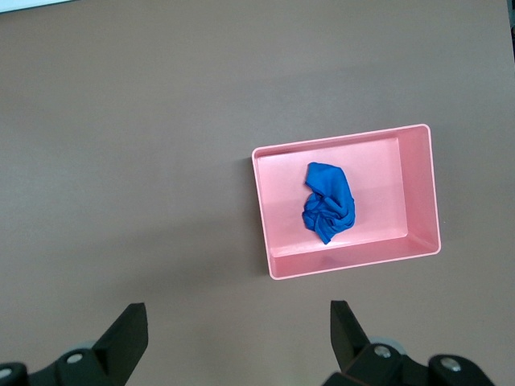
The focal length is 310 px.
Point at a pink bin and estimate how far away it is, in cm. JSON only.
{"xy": [387, 164], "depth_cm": 64.6}
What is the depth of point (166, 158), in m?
0.630
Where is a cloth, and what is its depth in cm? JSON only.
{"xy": [330, 211], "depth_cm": 61.1}
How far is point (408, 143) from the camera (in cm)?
60.8
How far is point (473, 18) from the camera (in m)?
0.619
